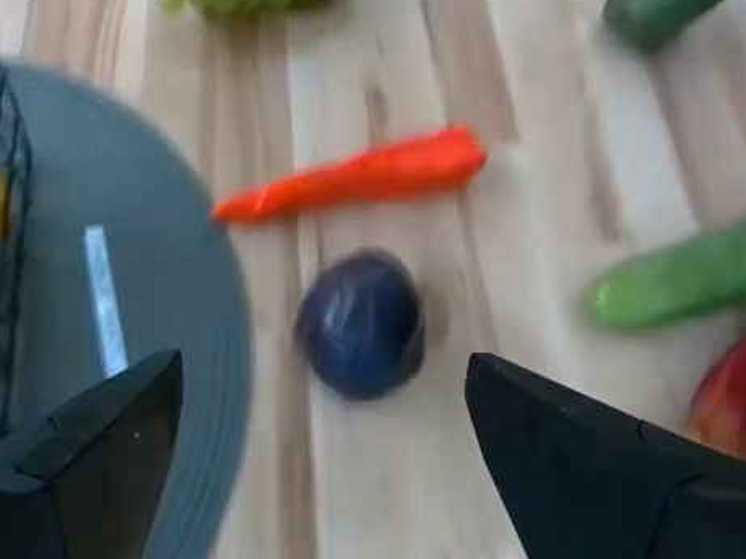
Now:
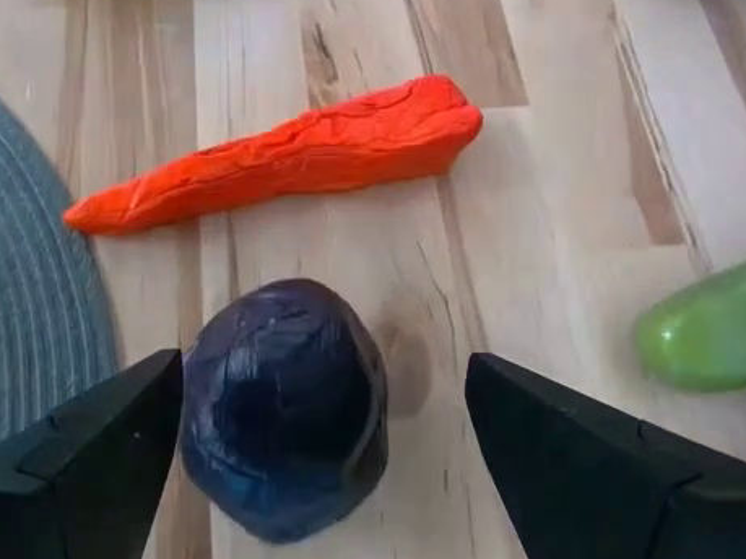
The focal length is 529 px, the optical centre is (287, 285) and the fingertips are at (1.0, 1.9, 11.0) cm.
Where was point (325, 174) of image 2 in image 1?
[382, 189]
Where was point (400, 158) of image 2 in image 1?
[432, 180]
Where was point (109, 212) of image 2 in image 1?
[241, 210]
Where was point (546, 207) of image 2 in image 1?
[529, 211]
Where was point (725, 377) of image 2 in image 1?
[639, 321]
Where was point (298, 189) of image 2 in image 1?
[363, 197]
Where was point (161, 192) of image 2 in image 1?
[277, 197]
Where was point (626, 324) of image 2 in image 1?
[579, 289]
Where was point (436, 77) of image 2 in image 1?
[457, 128]
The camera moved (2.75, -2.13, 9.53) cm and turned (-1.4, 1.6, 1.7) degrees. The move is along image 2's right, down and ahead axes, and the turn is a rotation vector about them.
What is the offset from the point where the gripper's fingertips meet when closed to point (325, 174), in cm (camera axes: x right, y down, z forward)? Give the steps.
In image 1: (382, 189)
Lens distortion: small
Without the rotation = (382, 189) rotated by (1.4, -1.6, -1.7) degrees = (364, 173)
Shift in x = 364 − 325 = 39 px
Pixels from centre = 364 − 287 = 77 px
Depth = (focal length × move right − pixels from centre × move ahead) ÷ shift = (529 × 2.75 − 77 × 9.53) ÷ 39 = (1454.75 − 733.81) ÷ 39 = 720.94 ÷ 39 = 18.5 cm
Right of the camera = (x − centre x) × depth ÷ focal length = (325 − 287) × 18.5 ÷ 529 = 1.3 cm
Down from the camera = (y − centre y) × depth ÷ focal length = (174 − 285) × 18.5 ÷ 529 = -3.9 cm
Offset = (right, down, depth) − fingertips = (1.3, -3.9, 18.5) − (1.0, 1.9, 11.0) = (0.3, -5.8, 7.5) cm
Between the fingers? no
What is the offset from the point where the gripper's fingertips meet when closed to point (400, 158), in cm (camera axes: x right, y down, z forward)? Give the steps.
In image 1: (432, 180)
Lens distortion: small
Without the rotation = (432, 180) rotated by (1.4, -1.6, -1.7) degrees = (414, 163)
Shift in x = 414 − 400 = 14 px
Pixels from centre = 414 − 287 = 127 px
Depth = (focal length × move right − pixels from centre × move ahead) ÷ shift = (529 × 2.75 − 127 × 9.53) ÷ 14 = (1454.75 − 1210.31) ÷ 14 = 244.44 ÷ 14 = 17.5 cm
Right of the camera = (x − centre x) × depth ÷ focal length = (400 − 287) × 17.5 ÷ 529 = 3.7 cm
Down from the camera = (y − centre y) × depth ÷ focal length = (158 − 285) × 17.5 ÷ 529 = -4.2 cm
Offset = (right, down, depth) − fingertips = (3.7, -4.2, 17.5) − (1.0, 1.9, 11.0) = (2.7, -6.1, 6.5) cm
Between the fingers? no
